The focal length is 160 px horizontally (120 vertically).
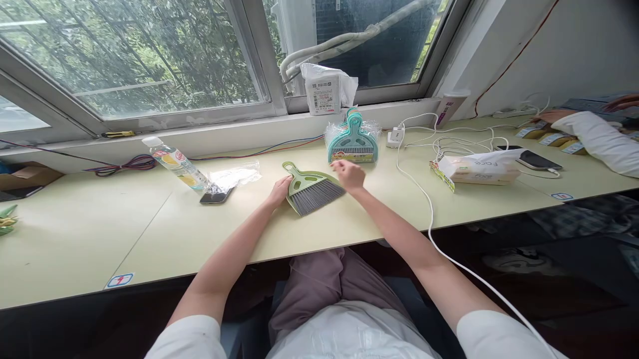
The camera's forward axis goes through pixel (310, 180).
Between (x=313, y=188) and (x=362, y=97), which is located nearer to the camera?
(x=313, y=188)

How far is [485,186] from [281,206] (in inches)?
21.80

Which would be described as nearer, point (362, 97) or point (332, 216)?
point (332, 216)

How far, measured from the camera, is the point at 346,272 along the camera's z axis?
44.1 centimetres

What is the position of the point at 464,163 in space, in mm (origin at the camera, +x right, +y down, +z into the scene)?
(412, -59, 425)

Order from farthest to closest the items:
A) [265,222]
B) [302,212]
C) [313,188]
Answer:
[313,188] > [302,212] > [265,222]

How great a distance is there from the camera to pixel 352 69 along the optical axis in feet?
4.083

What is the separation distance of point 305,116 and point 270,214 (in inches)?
21.14

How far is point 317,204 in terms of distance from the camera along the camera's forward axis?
0.420 metres

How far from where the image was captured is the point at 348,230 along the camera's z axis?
1.248 feet

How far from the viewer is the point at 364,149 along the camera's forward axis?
0.530 metres

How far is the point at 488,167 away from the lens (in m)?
0.409

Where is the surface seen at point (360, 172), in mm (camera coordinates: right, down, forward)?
(124, -26, 396)

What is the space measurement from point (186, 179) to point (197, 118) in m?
0.379

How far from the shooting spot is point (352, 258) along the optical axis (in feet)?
1.573

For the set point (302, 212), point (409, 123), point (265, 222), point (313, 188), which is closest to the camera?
point (265, 222)

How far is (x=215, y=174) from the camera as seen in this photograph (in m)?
0.545

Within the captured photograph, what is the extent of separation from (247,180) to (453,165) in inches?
23.70

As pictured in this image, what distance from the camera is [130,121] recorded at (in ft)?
1.985

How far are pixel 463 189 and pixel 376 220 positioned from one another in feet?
0.955

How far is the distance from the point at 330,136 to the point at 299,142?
19.5 centimetres

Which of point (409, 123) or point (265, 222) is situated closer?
point (265, 222)

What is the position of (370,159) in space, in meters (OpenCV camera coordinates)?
(0.207, -0.097, 0.550)
